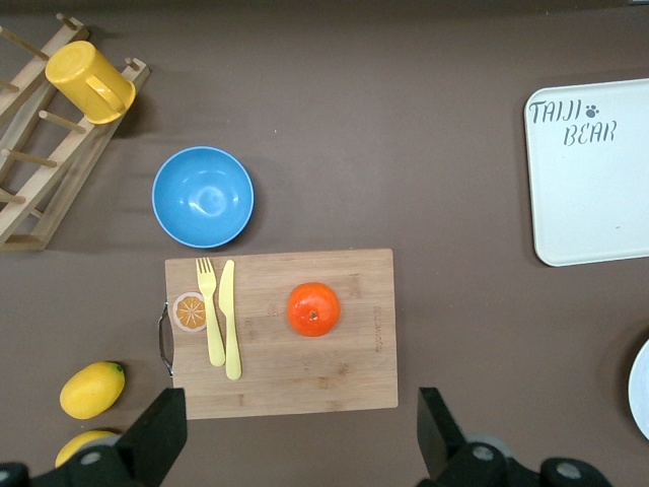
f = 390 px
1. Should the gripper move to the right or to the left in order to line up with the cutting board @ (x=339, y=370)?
right
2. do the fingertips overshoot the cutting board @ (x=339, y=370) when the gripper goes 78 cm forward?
Yes
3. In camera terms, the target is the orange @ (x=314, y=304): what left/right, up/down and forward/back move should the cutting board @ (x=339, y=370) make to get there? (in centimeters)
left: 3.4, up: 10.5, back: 5.4
